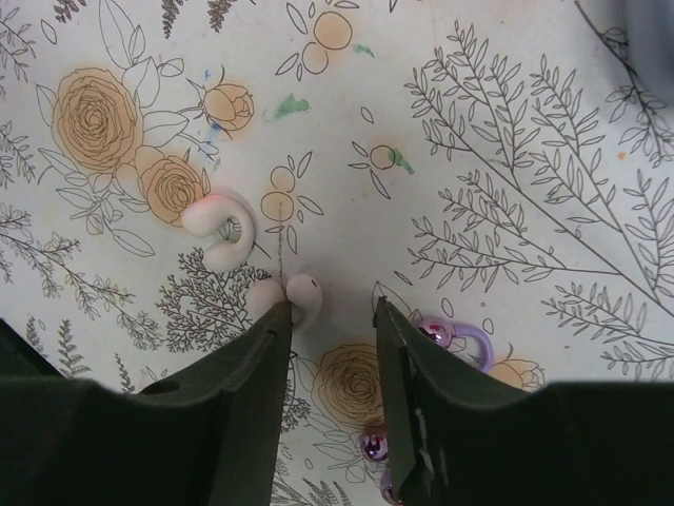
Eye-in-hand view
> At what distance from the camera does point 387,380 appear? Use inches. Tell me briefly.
The camera sees point 387,380 at a depth of 4.7 inches.
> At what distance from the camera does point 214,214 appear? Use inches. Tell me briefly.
The camera sees point 214,214 at a depth of 5.8 inches.
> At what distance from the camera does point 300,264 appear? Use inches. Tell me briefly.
The camera sees point 300,264 at a depth of 6.1 inches.
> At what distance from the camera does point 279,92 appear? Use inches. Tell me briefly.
The camera sees point 279,92 at a depth of 5.5 inches.
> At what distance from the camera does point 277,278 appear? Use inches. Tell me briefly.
The camera sees point 277,278 at a depth of 6.3 inches.
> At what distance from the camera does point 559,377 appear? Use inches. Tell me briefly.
The camera sees point 559,377 at a depth of 5.7 inches.
